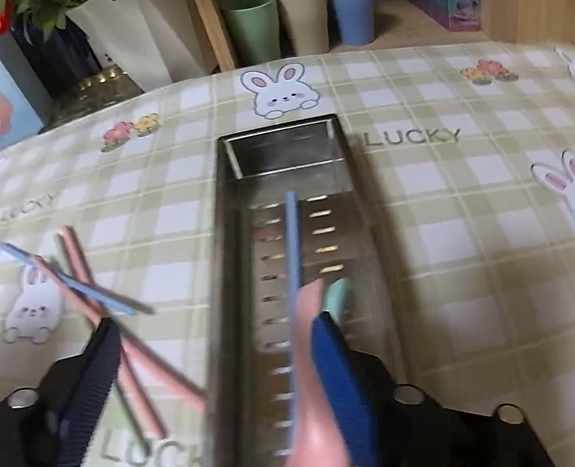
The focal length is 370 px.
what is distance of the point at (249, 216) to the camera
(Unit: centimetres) 27.8 cm.
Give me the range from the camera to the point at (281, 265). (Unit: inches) Roughly 9.7 in.
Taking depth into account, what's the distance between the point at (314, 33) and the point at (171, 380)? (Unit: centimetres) Around 45.5 cm, point to point.
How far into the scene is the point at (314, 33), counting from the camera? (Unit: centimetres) It's roughly 45.6 cm from the lens.
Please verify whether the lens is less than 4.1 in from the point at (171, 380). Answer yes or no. no
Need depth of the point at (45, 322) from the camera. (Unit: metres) Estimated at 0.242 m.
